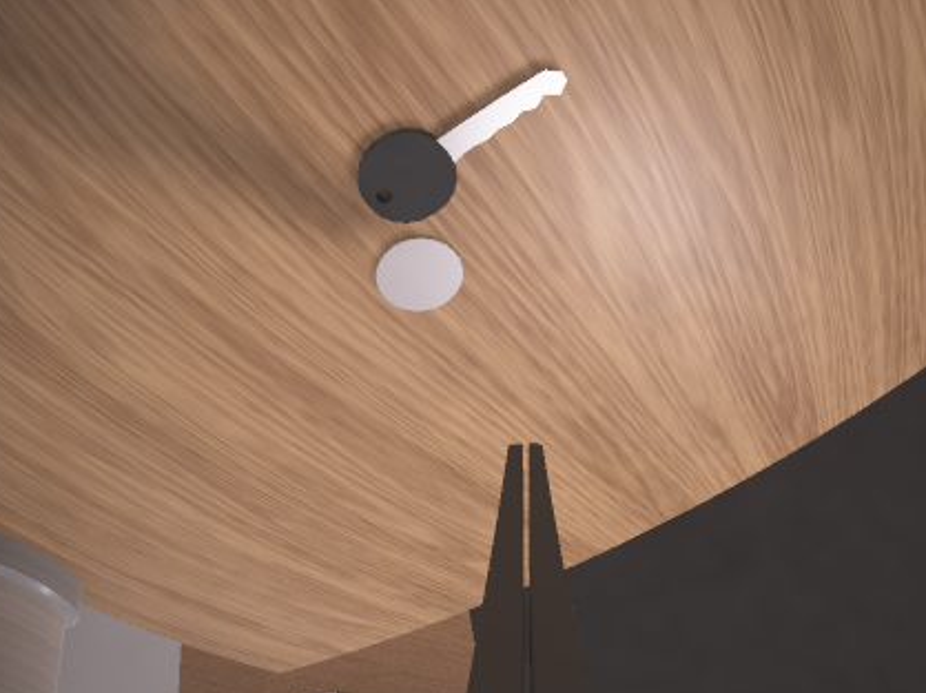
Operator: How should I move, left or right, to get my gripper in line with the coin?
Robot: left
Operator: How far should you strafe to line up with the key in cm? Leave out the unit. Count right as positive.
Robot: -2.1
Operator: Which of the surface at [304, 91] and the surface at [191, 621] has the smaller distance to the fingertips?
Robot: surface at [304, 91]
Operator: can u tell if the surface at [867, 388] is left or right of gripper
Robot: right
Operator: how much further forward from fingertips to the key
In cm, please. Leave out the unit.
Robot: 4.6
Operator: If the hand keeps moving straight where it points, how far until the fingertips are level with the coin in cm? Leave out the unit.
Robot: 4.8
